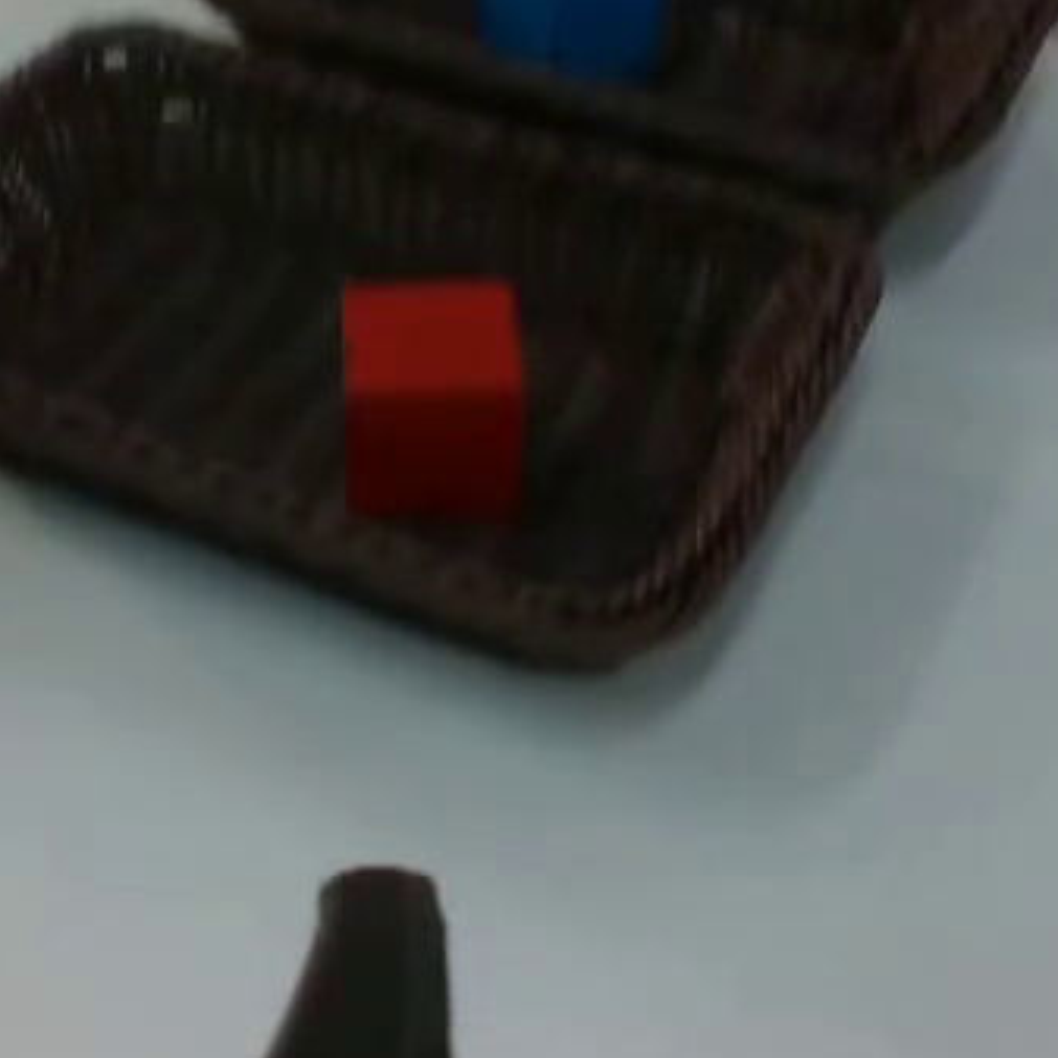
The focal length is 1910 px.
Edge to edge, the red cube spans 48 millimeters.
